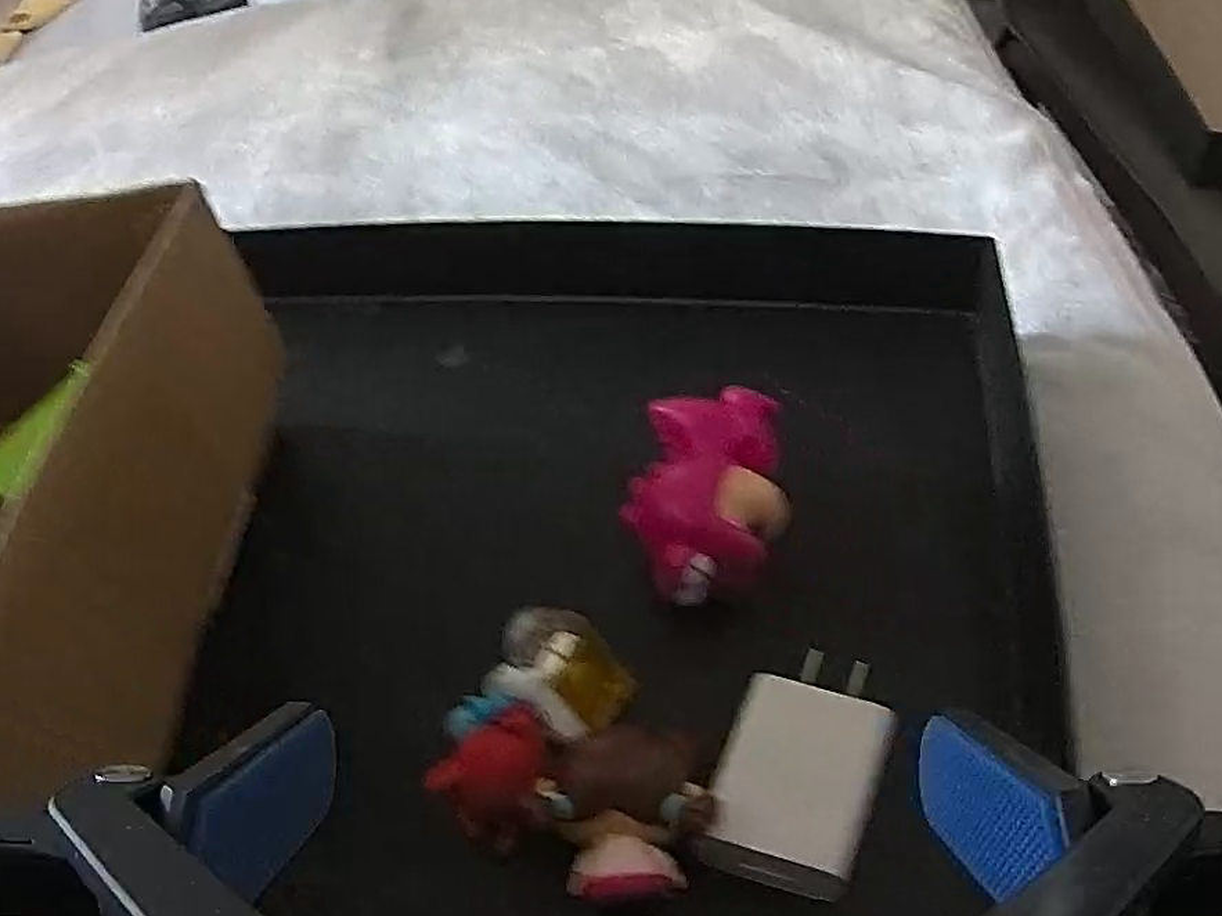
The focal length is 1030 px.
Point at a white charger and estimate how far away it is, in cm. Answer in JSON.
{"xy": [790, 788], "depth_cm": 22.8}
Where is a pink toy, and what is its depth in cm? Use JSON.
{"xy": [709, 491], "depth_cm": 27.2}
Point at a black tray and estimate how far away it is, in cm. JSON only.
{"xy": [1012, 417], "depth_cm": 29.5}
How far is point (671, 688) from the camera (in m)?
0.266
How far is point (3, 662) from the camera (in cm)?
18.3
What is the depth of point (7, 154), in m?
0.570
